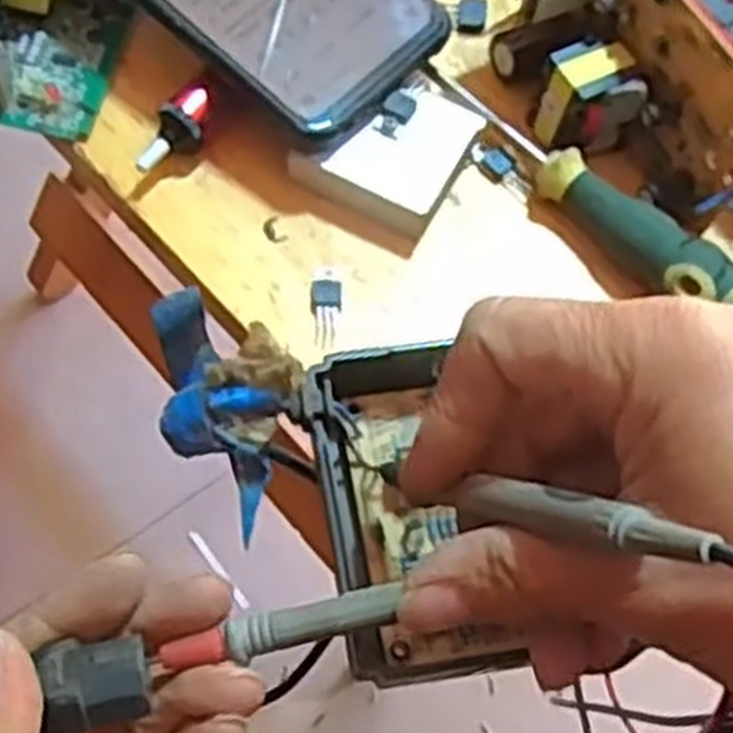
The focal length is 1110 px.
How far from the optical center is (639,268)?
0.388 metres

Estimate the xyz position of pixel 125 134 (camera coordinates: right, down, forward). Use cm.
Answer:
(-8.8, -8.4, 40.6)

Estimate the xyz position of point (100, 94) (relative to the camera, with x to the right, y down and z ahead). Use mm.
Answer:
(-98, -99, 408)

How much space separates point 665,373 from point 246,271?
0.184 metres

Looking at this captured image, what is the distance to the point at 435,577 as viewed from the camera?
269 millimetres

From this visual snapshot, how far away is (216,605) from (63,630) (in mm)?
42

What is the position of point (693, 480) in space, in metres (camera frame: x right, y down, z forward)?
(0.066, 0.024, 0.230)

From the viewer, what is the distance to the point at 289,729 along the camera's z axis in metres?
0.851

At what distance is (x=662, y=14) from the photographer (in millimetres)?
381

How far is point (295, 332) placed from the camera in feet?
1.229

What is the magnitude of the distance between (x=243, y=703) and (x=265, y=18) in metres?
0.236

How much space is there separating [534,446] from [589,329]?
0.045 meters

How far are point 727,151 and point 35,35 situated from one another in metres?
0.248

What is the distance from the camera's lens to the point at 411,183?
15.35 inches

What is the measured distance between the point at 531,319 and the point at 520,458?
1.71 inches

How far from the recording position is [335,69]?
390 millimetres

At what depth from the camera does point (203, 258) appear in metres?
0.386

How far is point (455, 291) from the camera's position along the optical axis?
1.279 ft
